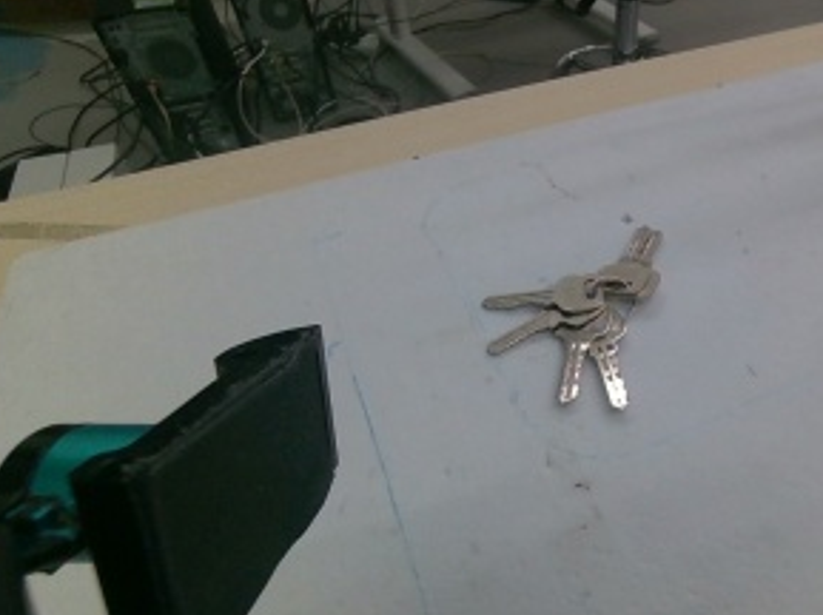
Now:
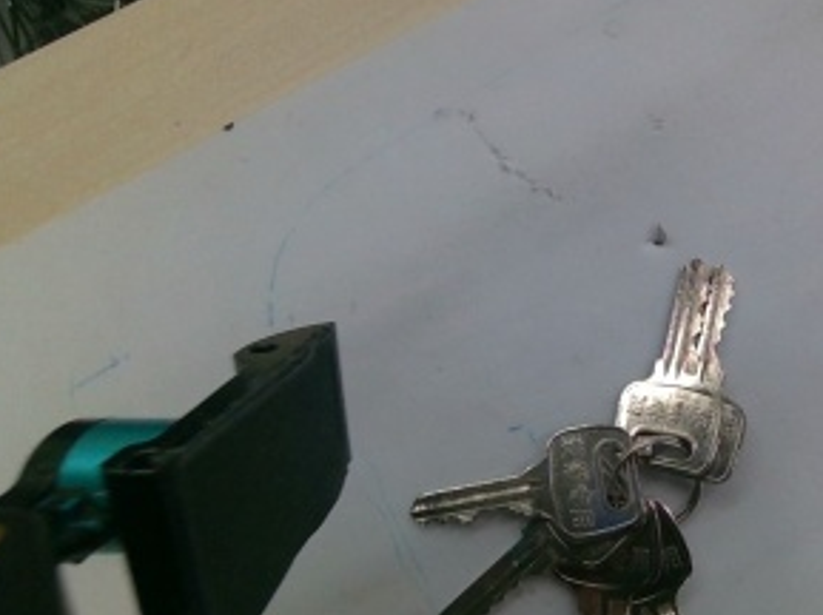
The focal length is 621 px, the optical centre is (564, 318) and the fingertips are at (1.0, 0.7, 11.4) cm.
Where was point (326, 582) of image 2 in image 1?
[429, 326]
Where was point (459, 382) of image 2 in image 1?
[516, 257]
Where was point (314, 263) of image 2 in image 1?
[450, 209]
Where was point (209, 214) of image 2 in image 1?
[398, 187]
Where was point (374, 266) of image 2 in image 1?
[480, 213]
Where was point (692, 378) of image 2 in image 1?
[635, 263]
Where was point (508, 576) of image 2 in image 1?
[529, 329]
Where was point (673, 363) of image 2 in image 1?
[627, 258]
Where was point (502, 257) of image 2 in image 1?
[546, 216]
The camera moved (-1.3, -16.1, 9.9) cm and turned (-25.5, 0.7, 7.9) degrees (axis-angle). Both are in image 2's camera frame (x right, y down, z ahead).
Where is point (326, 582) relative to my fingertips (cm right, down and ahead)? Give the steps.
In image 1: (429, 326)
Lens distortion: small
With the camera's turn undone = (429, 326) rotated by (25.5, -0.7, -7.9) degrees = (390, 54)
Disparity in y = 54 − 582 = -528 px
Pixels from centre = 54 − 318 = -264 px
Depth = (focal length × move down − pixels from centre × move ahead) ÷ disparity = (621 × (-16.1) − (-264) × 9.9) ÷ (-528) = (-9998.1 − (-2613.6)) ÷ (-528) = -7384.5 ÷ (-528) = 14.0 cm
Right of the camera = (x − centre x) × depth ÷ focal length = (326 − 564) × 14.0 ÷ 621 = -5.4 cm
Down from the camera = (y − centre y) × depth ÷ focal length = (582 − 318) × 14.0 ÷ 621 = 6.0 cm
Offset = (right, down, depth) − fingertips = (-5.4, 6.0, 14.0) − (1.0, 0.7, 11.4) = (-6.4, 5.3, 2.6) cm
If I closed now, would that point be between the fingertips? no
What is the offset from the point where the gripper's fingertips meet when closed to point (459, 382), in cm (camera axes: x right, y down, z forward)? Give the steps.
In image 1: (516, 257)
Lens distortion: small
With the camera's turn undone = (516, 257) rotated by (25.5, -0.7, -7.9) degrees = (469, -46)
Disparity in y = -46 − 382 = -428 px
Pixels from centre = -46 − 318 = -364 px
Depth = (focal length × move down − pixels from centre × move ahead) ÷ disparity = (621 × (-16.1) − (-364) × 9.9) ÷ (-428) = (-9998.1 − (-3603.6)) ÷ (-428) = -6394.5 ÷ (-428) = 14.9 cm
Right of the camera = (x − centre x) × depth ÷ focal length = (459 − 564) × 14.9 ÷ 621 = -2.5 cm
Down from the camera = (y − centre y) × depth ÷ focal length = (382 − 318) × 14.9 ÷ 621 = 1.5 cm
Offset = (right, down, depth) − fingertips = (-2.5, 1.5, 14.9) − (1.0, 0.7, 11.4) = (-3.5, 0.8, 3.5) cm
If I closed now, would that point be between the fingertips? no
